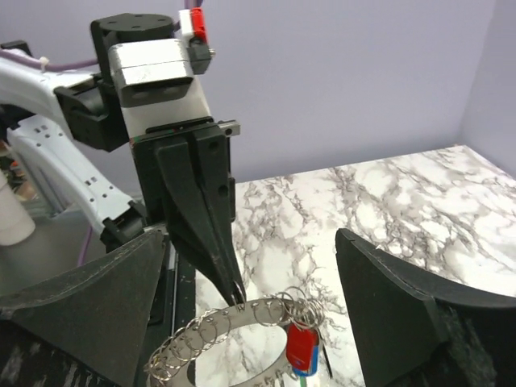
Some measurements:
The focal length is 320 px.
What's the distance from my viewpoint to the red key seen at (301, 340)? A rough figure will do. about 23 centimetres
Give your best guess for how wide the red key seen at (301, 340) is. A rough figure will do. about 2 centimetres
